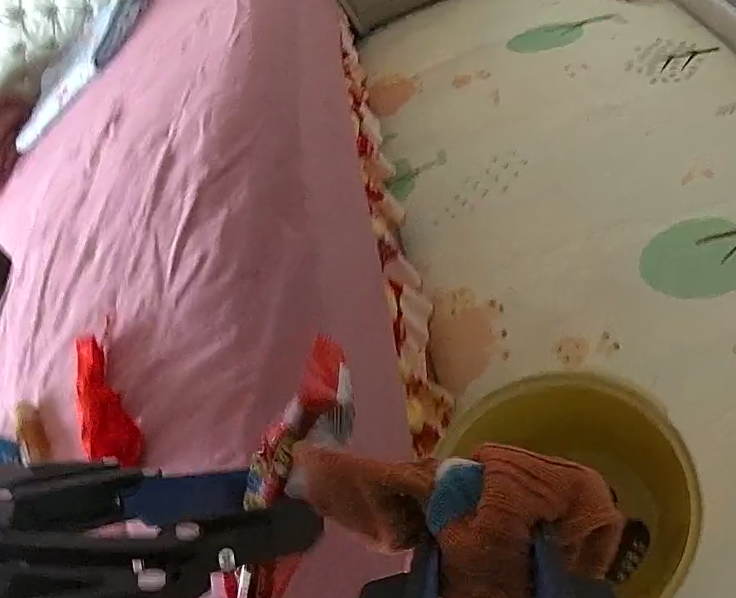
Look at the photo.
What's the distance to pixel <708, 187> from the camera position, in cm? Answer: I'd estimate 76.4 cm.
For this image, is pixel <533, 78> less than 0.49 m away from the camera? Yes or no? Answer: no
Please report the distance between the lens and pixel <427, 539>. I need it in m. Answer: I'd estimate 0.107 m.
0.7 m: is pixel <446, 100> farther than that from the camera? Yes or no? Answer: yes
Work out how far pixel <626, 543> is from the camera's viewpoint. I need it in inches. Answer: 22.1 in from the camera.
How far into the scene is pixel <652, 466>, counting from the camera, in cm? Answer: The camera is 50.5 cm from pixel <652, 466>.
